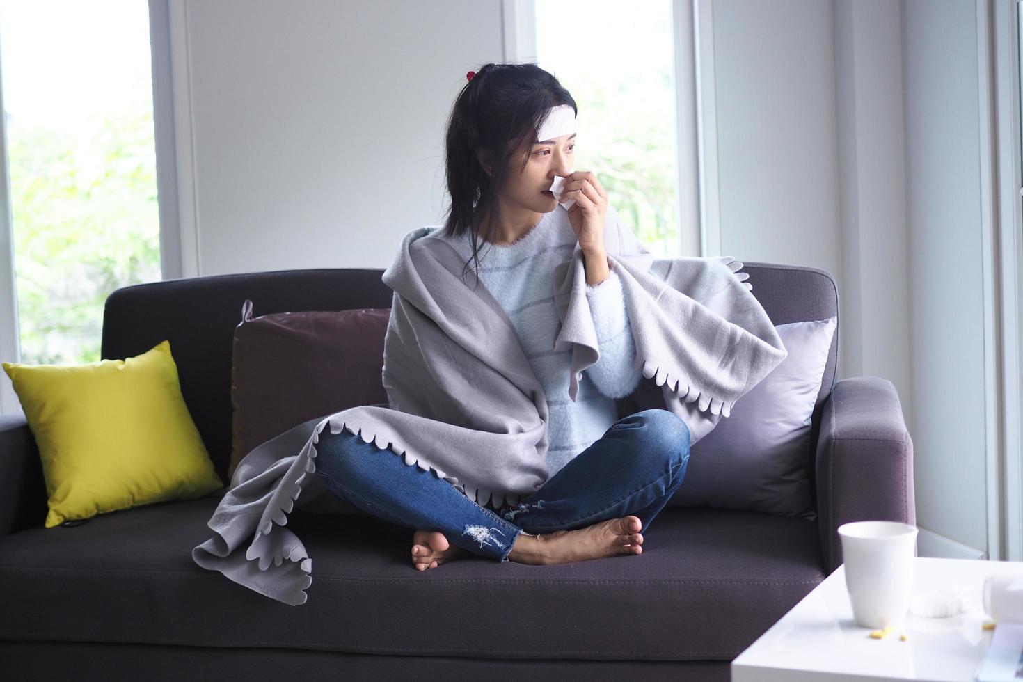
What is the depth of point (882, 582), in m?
0.89
